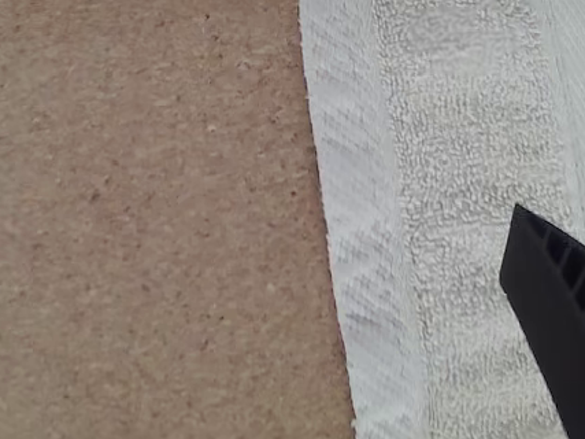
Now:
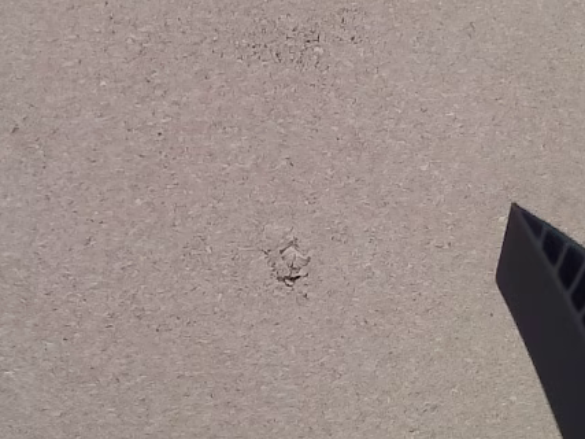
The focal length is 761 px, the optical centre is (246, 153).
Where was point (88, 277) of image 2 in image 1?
[207, 386]
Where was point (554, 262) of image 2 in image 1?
on the gripper
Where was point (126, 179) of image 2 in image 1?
[252, 255]
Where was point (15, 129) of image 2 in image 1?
[96, 196]
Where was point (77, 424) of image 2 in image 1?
out of view
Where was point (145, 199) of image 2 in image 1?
[279, 281]
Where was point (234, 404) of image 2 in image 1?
out of view
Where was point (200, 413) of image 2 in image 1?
out of view
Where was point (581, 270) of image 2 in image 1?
on the gripper
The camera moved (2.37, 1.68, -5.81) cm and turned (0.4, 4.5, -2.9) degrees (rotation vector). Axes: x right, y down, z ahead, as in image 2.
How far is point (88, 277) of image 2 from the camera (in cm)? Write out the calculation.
Match in image 1: (207, 386)
Lens distortion: too large to triangulate
Depth by eye ~ 22.7 cm
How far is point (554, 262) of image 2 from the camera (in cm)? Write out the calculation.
Match in image 1: it moves with the camera, so can't triangulate
Depth by eye ~ 10.9 cm
